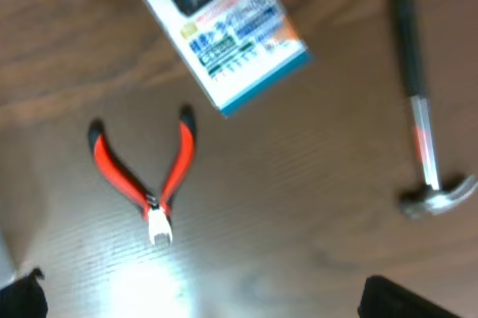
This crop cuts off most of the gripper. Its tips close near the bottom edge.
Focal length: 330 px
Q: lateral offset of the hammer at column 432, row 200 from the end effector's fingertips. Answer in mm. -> Right by 200 millimeters.
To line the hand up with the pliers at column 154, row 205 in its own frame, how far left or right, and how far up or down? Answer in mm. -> Left by 38 millimeters / down by 58 millimeters.
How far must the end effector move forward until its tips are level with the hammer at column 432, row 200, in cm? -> 18.1 centimeters.
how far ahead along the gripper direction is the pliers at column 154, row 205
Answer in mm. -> 166 millimeters.
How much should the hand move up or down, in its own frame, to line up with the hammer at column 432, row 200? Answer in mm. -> Down by 61 millimeters.
